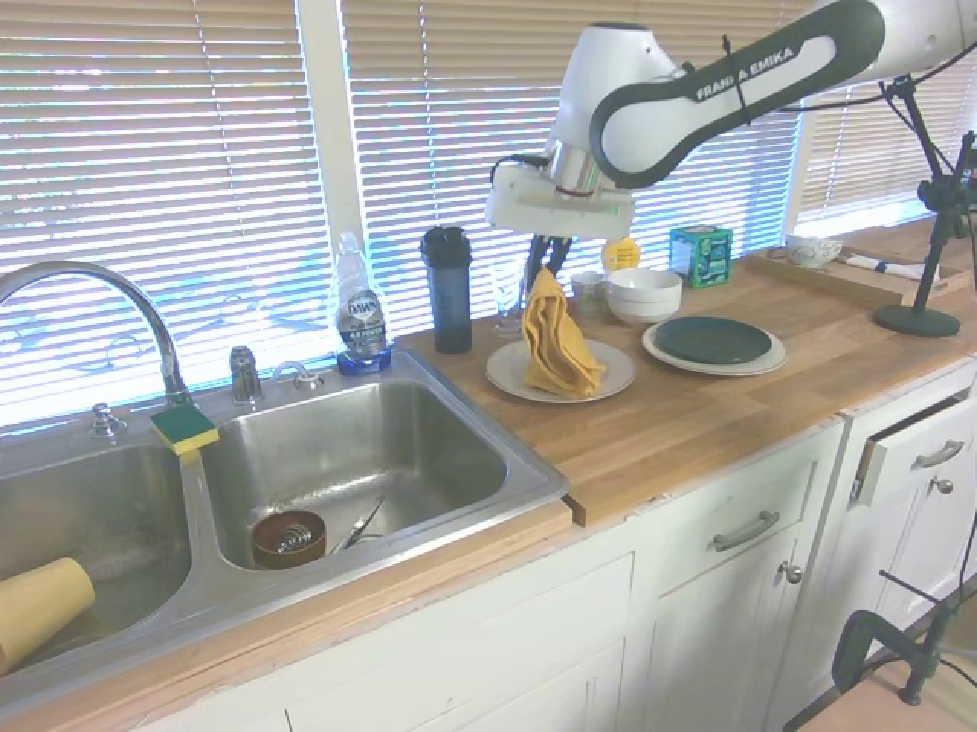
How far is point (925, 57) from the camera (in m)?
0.525
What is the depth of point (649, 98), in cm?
58.1
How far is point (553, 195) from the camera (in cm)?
76.4
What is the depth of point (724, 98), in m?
0.552
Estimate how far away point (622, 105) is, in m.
0.593
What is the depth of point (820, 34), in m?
0.509
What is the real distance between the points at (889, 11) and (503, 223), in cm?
43.0
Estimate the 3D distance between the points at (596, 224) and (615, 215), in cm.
2.9
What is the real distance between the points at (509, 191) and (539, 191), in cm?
4.0
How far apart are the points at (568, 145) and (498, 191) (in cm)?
10.1
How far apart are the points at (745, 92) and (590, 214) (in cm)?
27.4
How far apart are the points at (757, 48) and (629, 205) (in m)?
0.271
